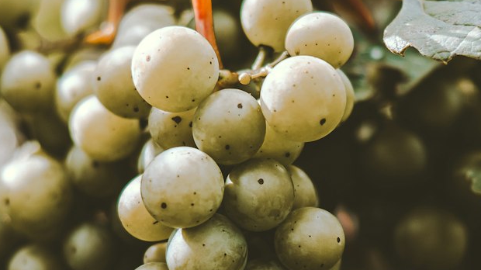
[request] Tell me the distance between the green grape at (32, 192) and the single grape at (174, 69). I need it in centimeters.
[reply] 5 cm
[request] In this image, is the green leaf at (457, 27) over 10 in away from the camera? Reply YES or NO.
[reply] NO
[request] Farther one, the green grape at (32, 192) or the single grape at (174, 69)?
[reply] The green grape
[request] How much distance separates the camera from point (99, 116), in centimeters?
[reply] 21 cm
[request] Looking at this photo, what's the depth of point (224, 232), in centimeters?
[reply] 19 cm
